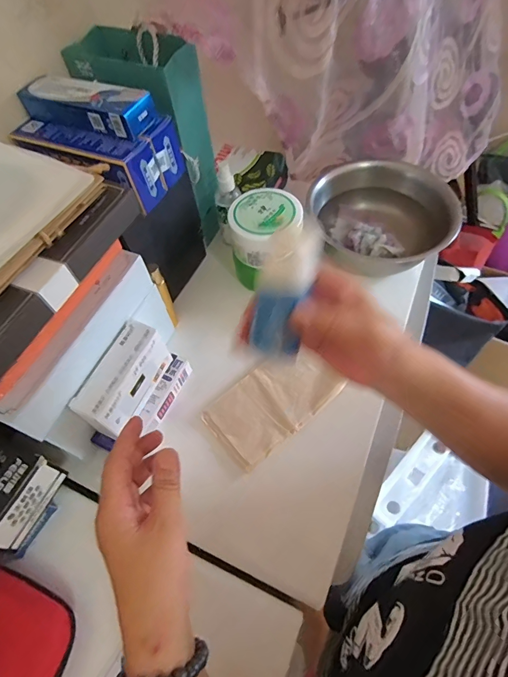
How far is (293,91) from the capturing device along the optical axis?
1.349ft

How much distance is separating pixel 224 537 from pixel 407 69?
570 mm

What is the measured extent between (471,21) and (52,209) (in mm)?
734

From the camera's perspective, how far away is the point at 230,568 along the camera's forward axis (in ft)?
1.28

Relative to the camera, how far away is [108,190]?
34.4 centimetres

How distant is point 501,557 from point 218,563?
26.2cm

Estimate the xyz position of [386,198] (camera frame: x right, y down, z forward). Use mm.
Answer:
(205, -217, 581)

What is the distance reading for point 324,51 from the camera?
36.9 cm

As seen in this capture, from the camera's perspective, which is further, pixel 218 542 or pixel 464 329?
pixel 464 329

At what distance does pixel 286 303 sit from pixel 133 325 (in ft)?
0.70

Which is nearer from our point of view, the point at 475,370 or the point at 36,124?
the point at 36,124

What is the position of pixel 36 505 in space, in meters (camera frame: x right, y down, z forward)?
(-0.210, 0.161, 0.363)

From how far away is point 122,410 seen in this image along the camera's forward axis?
397 millimetres

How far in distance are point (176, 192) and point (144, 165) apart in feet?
0.29

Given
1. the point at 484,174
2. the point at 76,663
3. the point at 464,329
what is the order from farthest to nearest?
the point at 484,174
the point at 464,329
the point at 76,663

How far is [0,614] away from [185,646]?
20.3 cm

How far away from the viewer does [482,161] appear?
4.476ft

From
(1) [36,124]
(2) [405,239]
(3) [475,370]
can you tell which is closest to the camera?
(1) [36,124]

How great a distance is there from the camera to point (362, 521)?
1.382 feet

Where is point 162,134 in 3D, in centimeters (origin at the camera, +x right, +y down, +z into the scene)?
(-9.3, -20.5, 37.9)

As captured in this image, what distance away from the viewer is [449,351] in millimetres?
993

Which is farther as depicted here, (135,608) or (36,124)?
(36,124)

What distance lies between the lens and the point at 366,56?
0.40 metres
